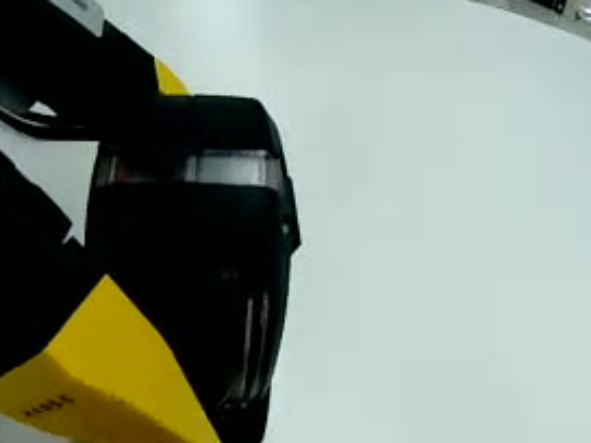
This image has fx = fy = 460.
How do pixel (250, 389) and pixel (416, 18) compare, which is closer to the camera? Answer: pixel (250, 389)
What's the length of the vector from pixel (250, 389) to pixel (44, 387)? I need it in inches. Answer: 1.9
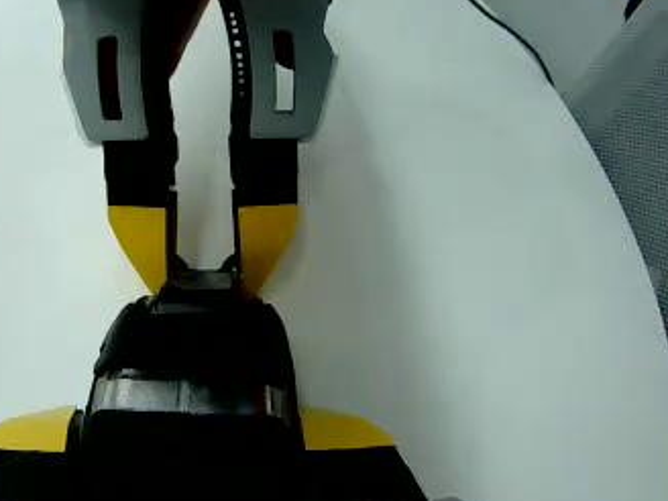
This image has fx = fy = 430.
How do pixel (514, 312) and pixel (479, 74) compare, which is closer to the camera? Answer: pixel (514, 312)
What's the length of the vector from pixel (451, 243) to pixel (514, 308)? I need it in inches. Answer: 1.9
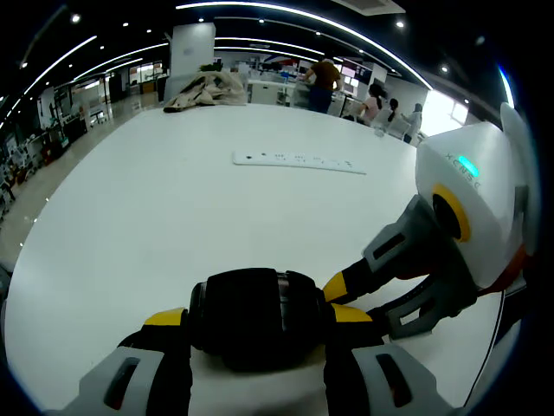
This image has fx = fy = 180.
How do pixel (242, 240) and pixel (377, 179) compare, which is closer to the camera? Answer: pixel (242, 240)
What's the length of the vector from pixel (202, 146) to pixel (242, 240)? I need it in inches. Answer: 10.3
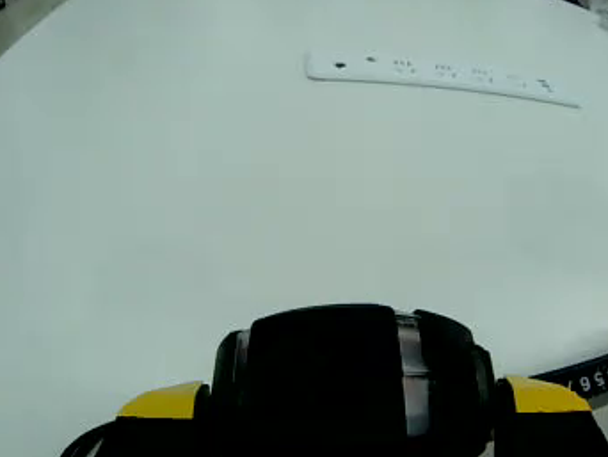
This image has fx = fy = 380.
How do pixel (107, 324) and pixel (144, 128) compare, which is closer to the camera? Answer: pixel (107, 324)
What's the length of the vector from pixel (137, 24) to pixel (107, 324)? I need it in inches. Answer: 15.3
